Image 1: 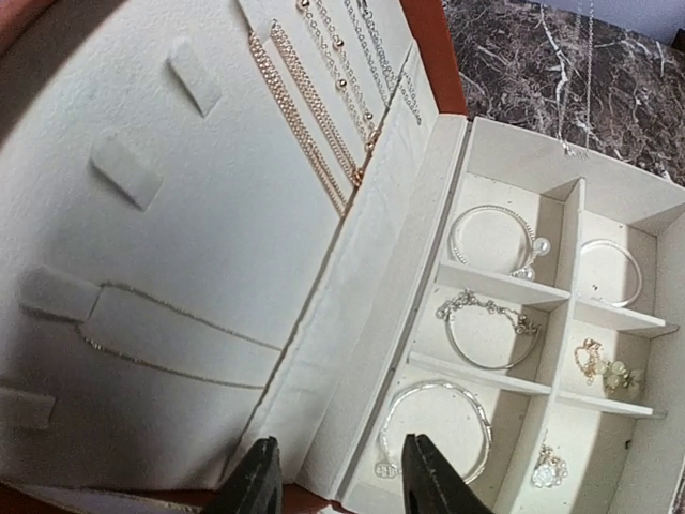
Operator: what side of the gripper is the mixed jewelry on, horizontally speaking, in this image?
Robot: right
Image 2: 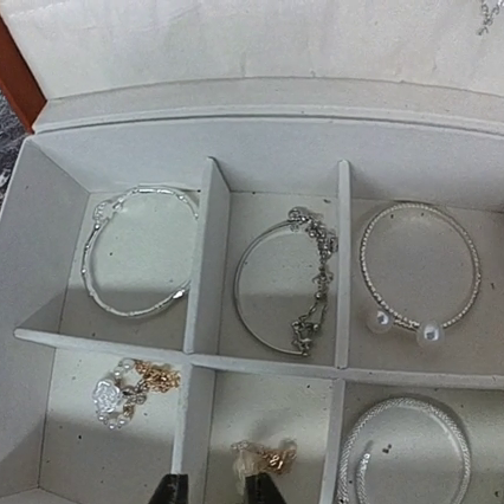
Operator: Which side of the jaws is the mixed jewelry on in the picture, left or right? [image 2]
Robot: left
